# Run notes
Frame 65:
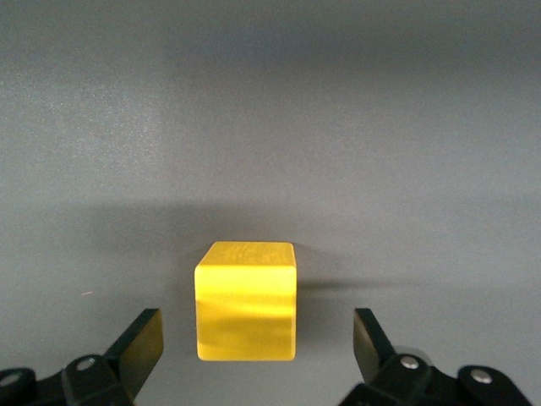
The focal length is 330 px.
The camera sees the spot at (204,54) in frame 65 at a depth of 7.5 in.
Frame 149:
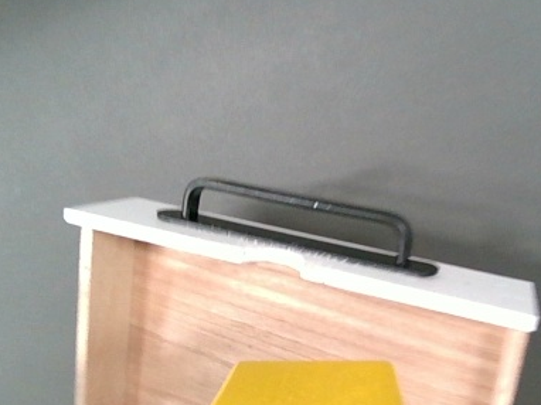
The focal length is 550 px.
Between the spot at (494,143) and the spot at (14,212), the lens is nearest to the spot at (494,143).
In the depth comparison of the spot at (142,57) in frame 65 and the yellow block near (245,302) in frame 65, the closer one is the yellow block near (245,302) in frame 65.
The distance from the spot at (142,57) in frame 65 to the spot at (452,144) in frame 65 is 7.5 in.
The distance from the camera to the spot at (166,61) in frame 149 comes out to 21.0 in.
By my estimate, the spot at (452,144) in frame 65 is 7.7 in from the camera.
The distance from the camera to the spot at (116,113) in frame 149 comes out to 22.2 in.
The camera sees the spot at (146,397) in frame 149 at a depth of 18.6 in.
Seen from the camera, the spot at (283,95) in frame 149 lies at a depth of 19.5 in.
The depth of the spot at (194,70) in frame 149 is 20.6 in.
